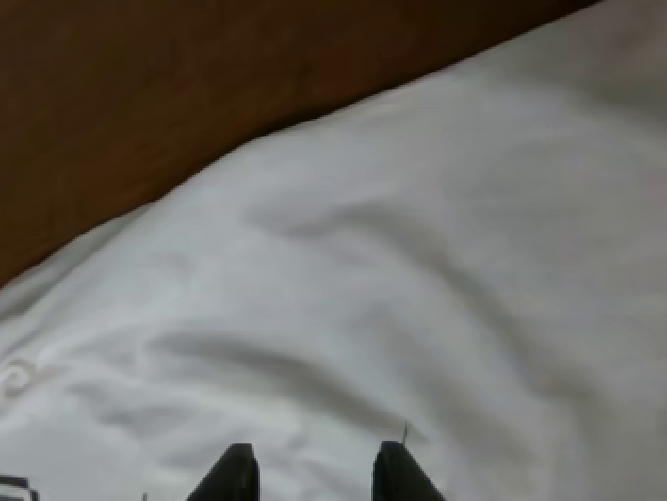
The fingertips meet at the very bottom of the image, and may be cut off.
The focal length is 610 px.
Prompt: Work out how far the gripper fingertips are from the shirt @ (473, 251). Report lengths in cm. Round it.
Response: 14

